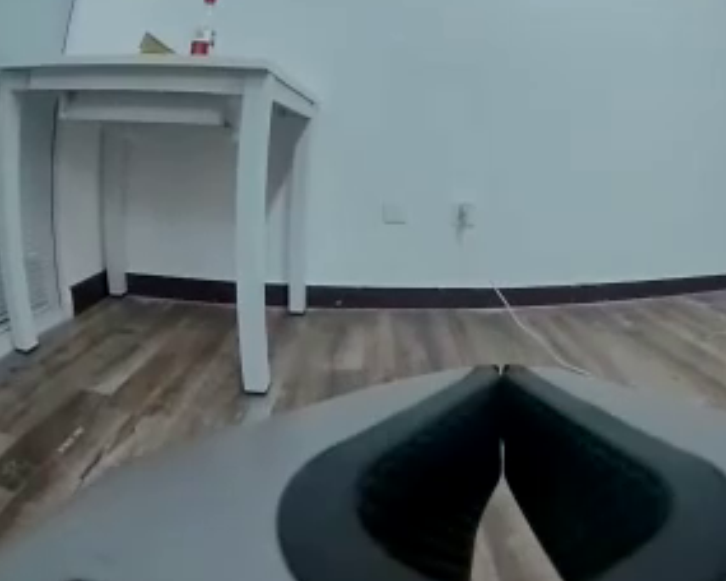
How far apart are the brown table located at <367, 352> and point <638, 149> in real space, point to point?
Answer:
no brown table visible
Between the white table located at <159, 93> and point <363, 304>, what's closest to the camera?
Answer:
the white table located at <159, 93>
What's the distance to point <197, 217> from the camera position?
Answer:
1.46m
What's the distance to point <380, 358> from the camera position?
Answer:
1.18m
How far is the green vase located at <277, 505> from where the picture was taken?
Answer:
not in the image
